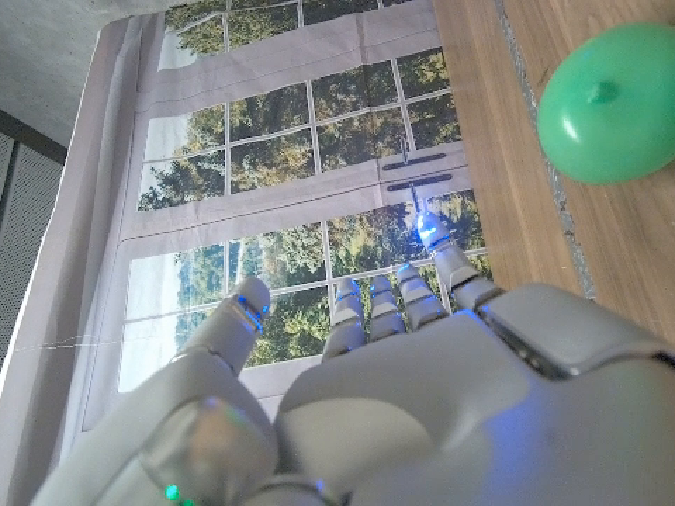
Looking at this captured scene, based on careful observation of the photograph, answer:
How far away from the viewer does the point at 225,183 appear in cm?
70.0

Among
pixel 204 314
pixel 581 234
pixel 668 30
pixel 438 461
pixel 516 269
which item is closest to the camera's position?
pixel 438 461

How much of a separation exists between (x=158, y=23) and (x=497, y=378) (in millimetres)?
1178

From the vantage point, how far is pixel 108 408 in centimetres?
58.4

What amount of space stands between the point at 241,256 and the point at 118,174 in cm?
36.5

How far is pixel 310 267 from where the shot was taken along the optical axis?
0.594m

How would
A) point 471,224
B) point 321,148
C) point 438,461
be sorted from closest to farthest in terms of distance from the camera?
point 438,461, point 471,224, point 321,148

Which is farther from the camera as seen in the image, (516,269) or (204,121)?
(204,121)

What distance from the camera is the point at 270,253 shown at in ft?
2.037

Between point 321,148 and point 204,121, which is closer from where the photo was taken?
point 321,148

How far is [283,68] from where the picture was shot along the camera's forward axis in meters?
0.771

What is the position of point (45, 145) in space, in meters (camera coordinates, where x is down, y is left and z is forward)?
(-0.392, 1.149, 1.419)

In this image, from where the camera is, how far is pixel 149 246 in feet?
2.245

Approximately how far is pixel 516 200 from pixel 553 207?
88mm

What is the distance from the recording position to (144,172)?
756mm

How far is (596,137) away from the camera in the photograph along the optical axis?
140 millimetres

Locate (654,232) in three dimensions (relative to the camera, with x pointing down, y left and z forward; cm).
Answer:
(-1.2, -19.6, 17.3)

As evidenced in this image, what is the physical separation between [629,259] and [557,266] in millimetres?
100

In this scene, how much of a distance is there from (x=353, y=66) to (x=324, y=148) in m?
0.203

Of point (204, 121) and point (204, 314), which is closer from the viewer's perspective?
point (204, 314)

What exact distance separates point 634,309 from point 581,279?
62 mm

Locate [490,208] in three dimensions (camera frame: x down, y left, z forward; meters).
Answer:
(-0.065, -0.247, 0.481)

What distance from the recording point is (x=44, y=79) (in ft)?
3.892
